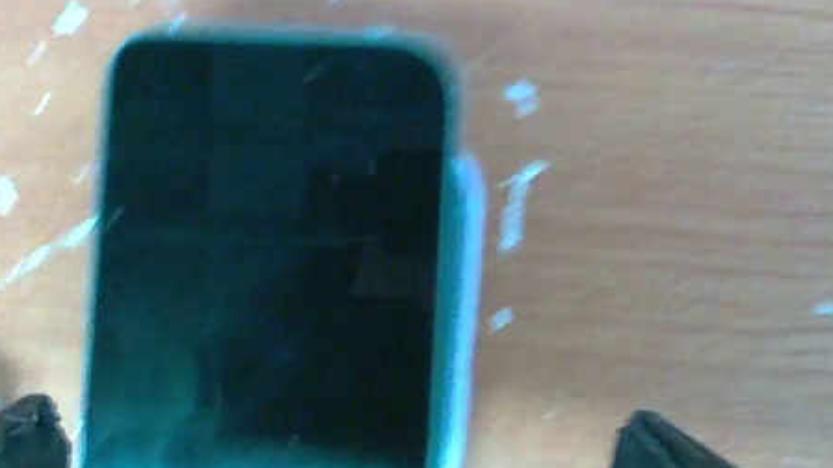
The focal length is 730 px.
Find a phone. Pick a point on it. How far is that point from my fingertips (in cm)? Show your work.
Where the fingertips would meet: pixel (343, 433), depth ≈ 9.6 cm
Phone: pixel (289, 253), depth ≈ 13.9 cm
Forward = object depth − fingertip depth = 13.9 − 9.6 = 4.3 cm
Right of the fingertips ≈ -1.0 cm
Down from the fingertips ≈ -2.0 cm
Distance = √(forward² + right² + down²) = √(4.3² + (-1.0)² + (-2.0)²) = 4.8 cm
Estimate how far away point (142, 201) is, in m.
0.14
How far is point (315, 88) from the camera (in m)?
0.14
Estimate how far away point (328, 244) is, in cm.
13.8
